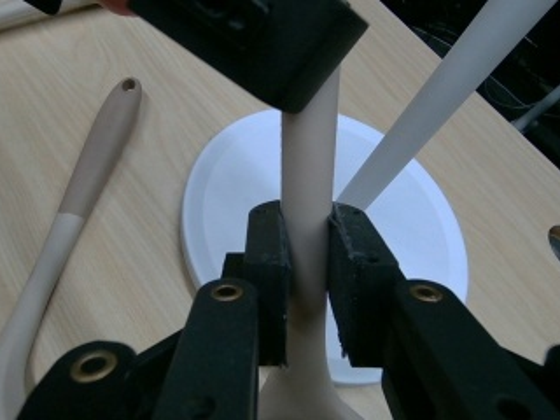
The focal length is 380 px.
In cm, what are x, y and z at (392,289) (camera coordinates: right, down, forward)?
(2.1, 1.5, 7.3)

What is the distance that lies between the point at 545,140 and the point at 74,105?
71.68 inches

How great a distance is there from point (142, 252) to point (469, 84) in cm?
18.9

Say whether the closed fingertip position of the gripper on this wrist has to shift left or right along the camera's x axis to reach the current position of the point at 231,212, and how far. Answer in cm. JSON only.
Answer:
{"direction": "left", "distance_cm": 3.7}

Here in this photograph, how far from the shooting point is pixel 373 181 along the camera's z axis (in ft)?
0.704

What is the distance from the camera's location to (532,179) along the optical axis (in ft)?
1.234

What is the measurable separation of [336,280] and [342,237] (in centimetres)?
1.0

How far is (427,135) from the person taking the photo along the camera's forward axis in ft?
0.601

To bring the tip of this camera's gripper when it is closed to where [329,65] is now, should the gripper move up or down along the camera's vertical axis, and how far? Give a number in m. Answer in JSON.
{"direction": "up", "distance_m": 0.038}

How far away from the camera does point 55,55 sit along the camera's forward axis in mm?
279

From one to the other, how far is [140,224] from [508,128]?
38.6 centimetres

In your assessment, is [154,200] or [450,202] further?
[450,202]

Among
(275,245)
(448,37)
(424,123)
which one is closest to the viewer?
(275,245)

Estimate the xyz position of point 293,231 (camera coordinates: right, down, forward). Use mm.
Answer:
(3, 5, 91)

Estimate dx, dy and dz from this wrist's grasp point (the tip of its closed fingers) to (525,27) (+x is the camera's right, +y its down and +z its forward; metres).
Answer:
(0.082, -0.072, 0.024)

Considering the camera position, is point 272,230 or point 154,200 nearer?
point 272,230

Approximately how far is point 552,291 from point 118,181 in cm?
33.9

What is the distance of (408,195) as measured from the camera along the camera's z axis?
11.71 inches

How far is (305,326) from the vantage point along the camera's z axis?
0.091 metres

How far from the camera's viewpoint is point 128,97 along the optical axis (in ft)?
0.851

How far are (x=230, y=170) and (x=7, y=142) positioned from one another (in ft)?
0.461

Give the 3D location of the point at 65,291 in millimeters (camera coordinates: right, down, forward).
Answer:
(-115, 44, 201)

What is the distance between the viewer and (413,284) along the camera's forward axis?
0.243 ft

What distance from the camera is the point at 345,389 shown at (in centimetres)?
22.1

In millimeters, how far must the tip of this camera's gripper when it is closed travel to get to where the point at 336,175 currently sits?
180

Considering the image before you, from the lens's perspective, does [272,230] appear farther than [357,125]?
No

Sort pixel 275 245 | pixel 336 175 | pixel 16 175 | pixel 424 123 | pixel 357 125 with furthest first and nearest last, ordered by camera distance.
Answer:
pixel 357 125, pixel 336 175, pixel 16 175, pixel 424 123, pixel 275 245
